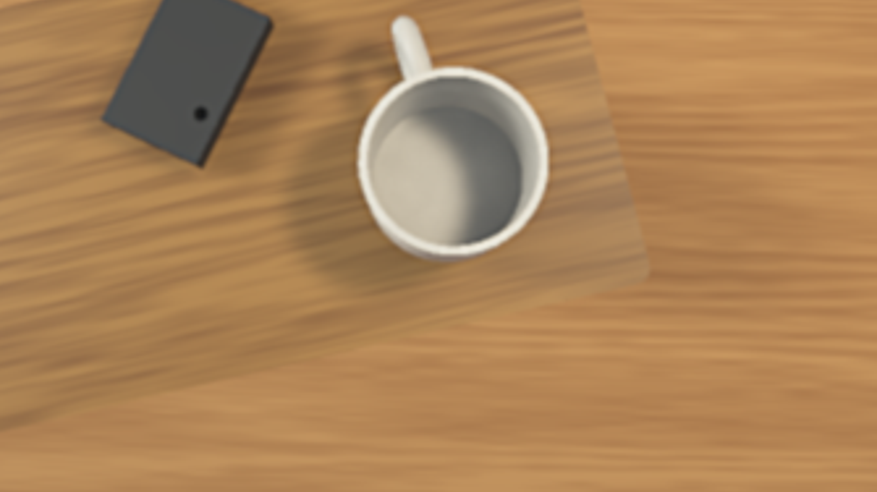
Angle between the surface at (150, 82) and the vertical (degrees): 90
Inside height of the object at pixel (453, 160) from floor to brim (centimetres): 6.2
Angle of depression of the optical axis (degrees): 86
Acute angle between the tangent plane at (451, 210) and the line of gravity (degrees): 90
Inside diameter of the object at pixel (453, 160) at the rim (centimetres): 7.2
